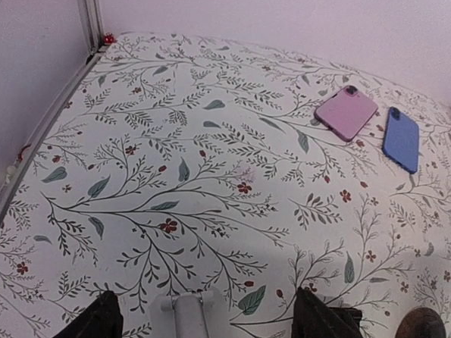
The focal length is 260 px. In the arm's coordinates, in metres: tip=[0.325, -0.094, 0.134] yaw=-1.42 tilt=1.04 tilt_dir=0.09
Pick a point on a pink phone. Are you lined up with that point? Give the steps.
Pink phone: pixel (349, 110)
Where the gripper would land if it went straight down: (195, 316)
Error right in the image ≈ 0.240 m
Error up in the image ≈ 0.278 m
Image right, in the arm's axes = (cos(yaw), sin(yaw)) = (cos(-1.42), sin(-1.42)) = (0.150, -0.989)
Image up, in the arm's axes = (-sin(yaw), cos(yaw)) = (0.989, 0.150)
Move = error right × image right + error up × image up = 0.240 × (0.150, -0.989) + 0.278 × (0.989, 0.150) = (0.311, -0.196) m
Goal = tip + move = (0.325, -0.094) + (0.311, -0.196) = (0.636, -0.290) m
Length of the move = √(0.311² + (-0.196)²) = 0.368 m
Lined up (within 0.02 m)? 0.368 ≥ 0.02, so no
